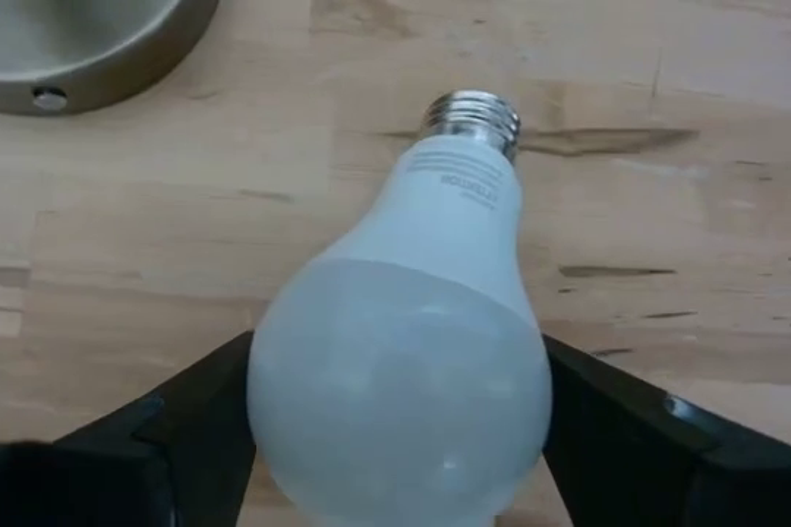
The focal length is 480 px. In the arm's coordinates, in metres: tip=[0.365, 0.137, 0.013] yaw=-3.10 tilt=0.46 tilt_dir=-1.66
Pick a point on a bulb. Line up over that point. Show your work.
Bulb: at (400, 381)
Going straight down, the gripper lands at: (398, 347)
Error right in the picture ≈ -0.006 m
Error up in the picture ≈ -0.002 m
Picture right, in the arm's axes = (cos(yaw), sin(yaw)) = (cos(-3.10), sin(-3.10)) = (-0.999, -0.042)
Picture up, in the arm's axes = (-sin(yaw), cos(yaw)) = (0.042, -0.999)
Move = error right × picture right + error up × picture up = -0.006 × (-0.999, -0.042) + (-0.002) × (0.042, -0.999) = (0.006, 0.002) m
New position = tip + move = (0.365, 0.137) + (0.006, 0.002) = (0.371, 0.139) m
Length of the move = √(0.006² + 0.002²) = 0.006 m
Lined up before moving (within 0.02 m)? 0.006 < 0.02, so yes
